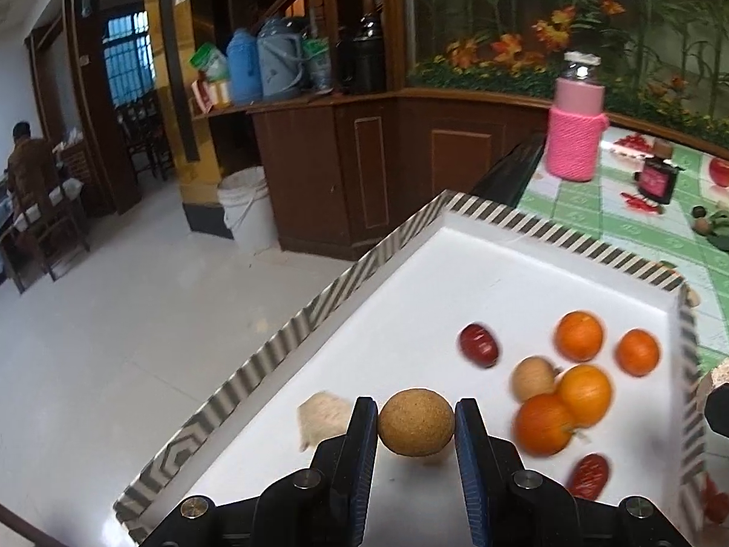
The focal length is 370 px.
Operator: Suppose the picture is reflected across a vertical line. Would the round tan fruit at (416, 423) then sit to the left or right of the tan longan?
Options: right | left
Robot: right
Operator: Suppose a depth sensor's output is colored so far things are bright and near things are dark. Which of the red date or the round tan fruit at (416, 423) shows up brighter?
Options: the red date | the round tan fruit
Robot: the red date
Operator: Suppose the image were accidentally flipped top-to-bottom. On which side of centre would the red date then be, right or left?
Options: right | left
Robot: right
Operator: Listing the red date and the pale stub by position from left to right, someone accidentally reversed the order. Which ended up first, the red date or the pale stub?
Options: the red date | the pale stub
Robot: the red date
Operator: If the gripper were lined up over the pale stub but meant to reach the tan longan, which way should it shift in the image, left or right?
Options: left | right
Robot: right
